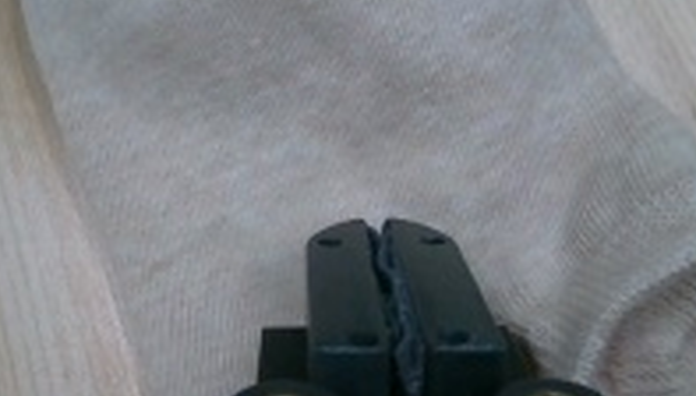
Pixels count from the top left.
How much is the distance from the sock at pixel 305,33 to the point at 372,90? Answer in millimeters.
18

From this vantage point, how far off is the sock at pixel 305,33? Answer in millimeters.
128

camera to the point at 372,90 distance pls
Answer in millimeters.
118

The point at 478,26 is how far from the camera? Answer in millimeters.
118

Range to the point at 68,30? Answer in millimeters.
134

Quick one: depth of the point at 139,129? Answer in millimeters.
128

